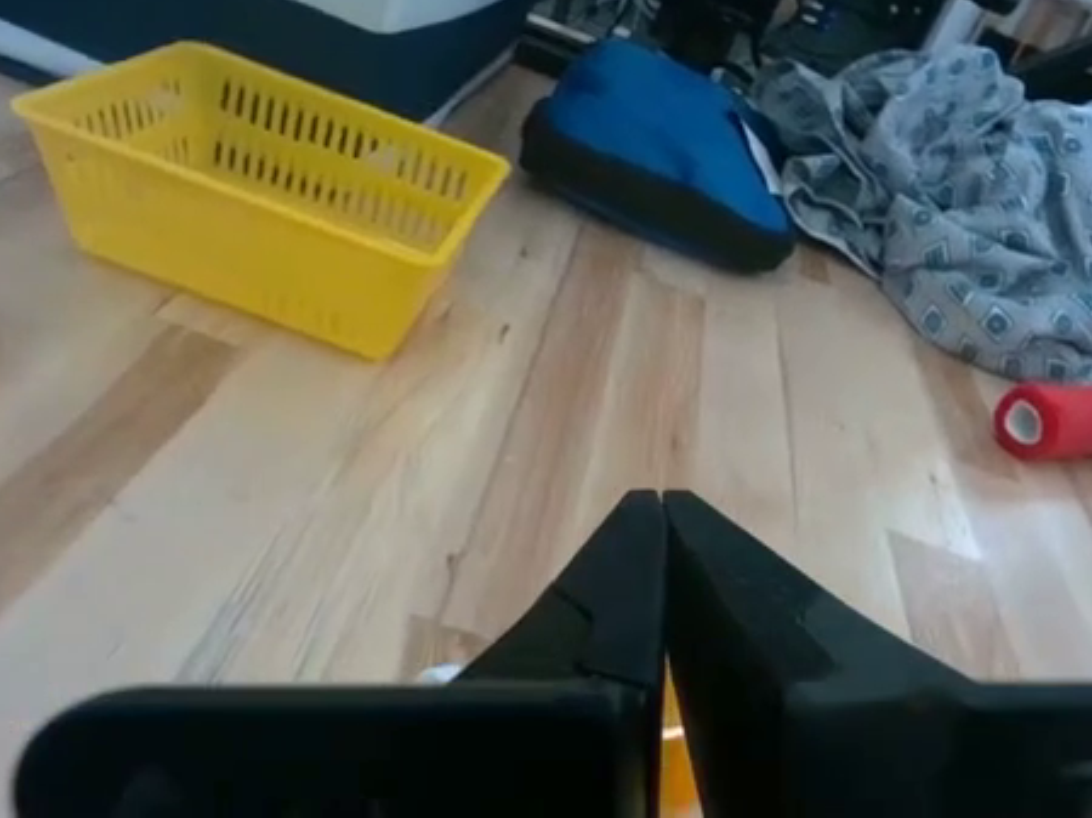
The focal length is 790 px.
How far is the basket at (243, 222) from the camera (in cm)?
27.1
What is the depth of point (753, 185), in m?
0.51
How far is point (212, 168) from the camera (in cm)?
37.7
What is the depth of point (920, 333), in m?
0.52
